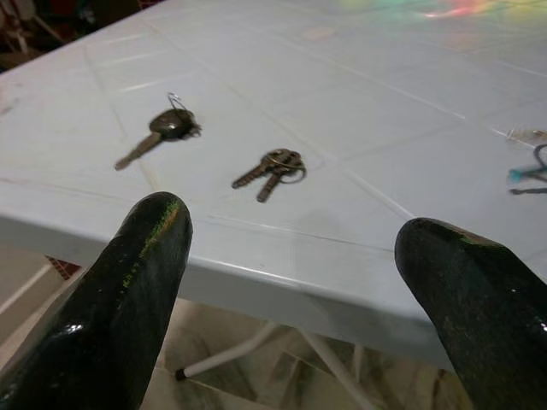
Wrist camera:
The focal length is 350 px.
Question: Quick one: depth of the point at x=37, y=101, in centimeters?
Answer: 37.7 cm

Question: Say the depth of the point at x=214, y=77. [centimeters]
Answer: 37.6 cm

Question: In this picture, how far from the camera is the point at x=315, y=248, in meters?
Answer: 0.180 m

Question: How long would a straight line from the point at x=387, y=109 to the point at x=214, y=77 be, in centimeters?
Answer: 19.1 cm

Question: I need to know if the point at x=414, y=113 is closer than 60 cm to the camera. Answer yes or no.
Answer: yes

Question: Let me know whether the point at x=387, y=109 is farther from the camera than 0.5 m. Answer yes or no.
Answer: no

